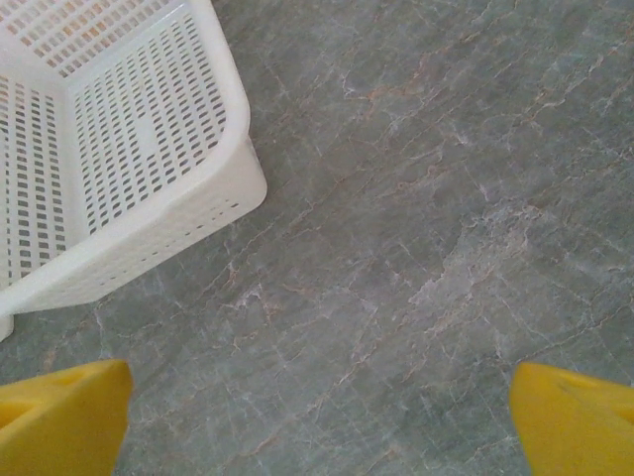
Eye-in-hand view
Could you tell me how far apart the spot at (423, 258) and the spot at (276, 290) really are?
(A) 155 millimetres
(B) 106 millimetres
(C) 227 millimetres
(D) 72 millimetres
B

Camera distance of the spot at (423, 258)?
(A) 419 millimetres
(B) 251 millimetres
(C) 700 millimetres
B

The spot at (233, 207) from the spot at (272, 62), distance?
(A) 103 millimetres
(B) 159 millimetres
B

